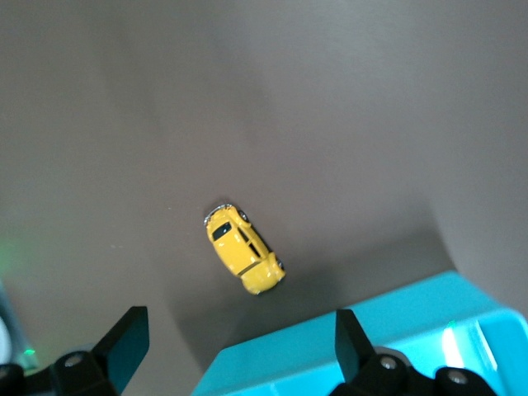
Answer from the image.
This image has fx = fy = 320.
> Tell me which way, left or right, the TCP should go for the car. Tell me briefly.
Measured against the claw, the car lies left.
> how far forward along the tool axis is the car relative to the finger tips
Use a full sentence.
The car lies ahead of the gripper tips, along the gripper axis, by 0.178 m.
